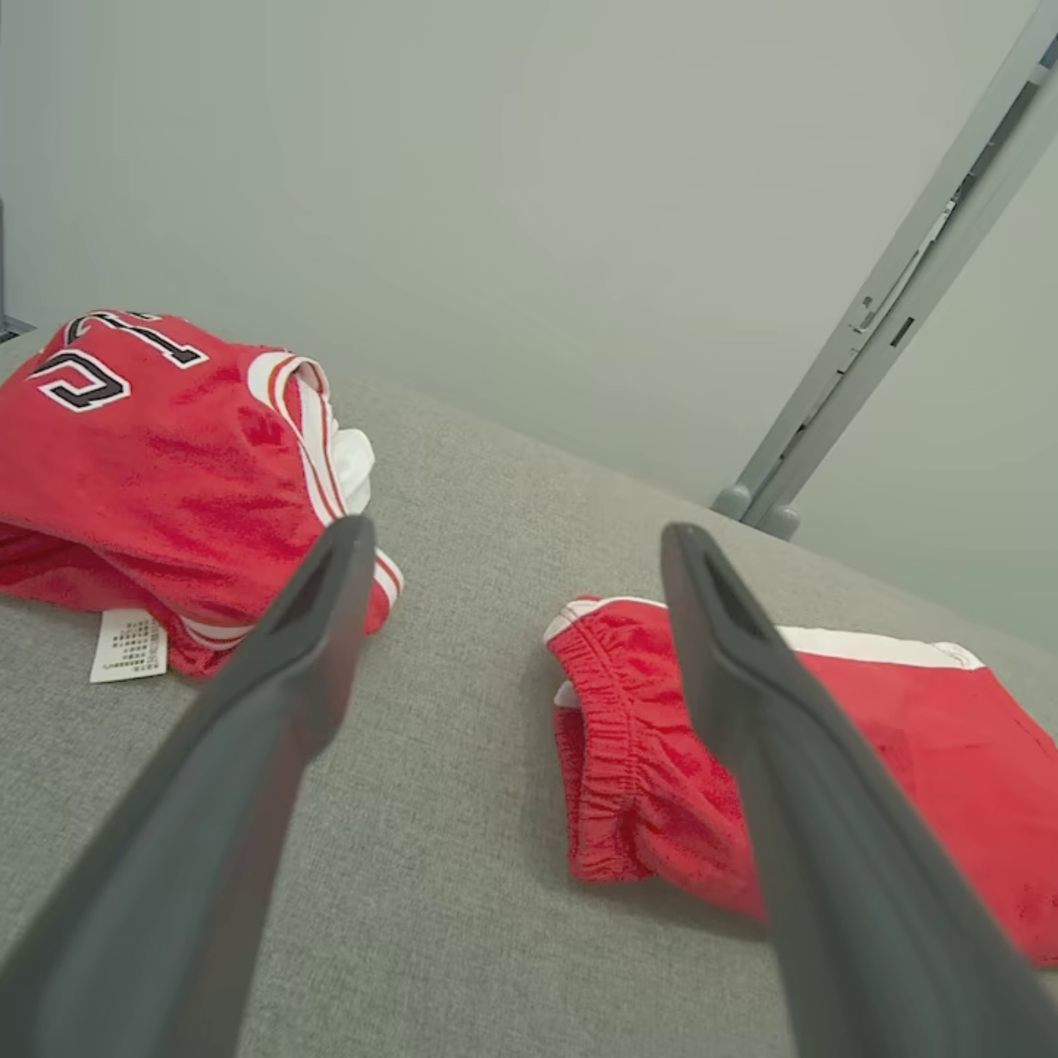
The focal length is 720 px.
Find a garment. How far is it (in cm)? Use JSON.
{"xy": [138, 482], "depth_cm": 24.9}
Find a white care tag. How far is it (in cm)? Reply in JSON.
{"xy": [132, 641], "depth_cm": 26.1}
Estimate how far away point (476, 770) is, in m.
0.28
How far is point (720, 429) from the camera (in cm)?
88.2
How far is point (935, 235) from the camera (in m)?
0.74
